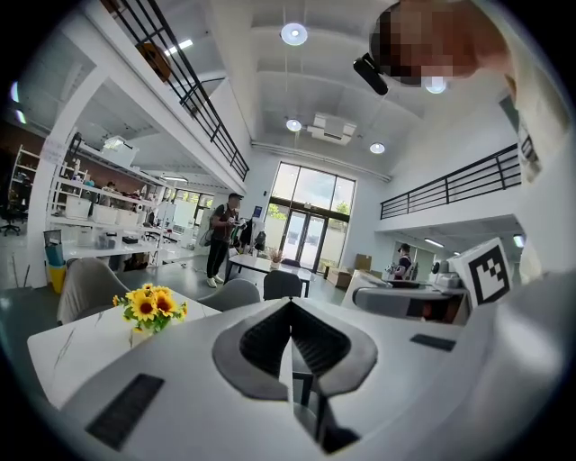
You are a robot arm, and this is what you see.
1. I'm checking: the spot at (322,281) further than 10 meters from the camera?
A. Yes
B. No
B
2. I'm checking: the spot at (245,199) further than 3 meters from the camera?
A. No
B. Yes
B
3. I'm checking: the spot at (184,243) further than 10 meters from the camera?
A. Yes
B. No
B
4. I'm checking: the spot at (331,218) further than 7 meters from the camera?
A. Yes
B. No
B
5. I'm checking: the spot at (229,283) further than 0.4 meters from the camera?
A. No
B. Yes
B
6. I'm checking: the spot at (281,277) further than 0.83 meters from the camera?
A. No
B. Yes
B
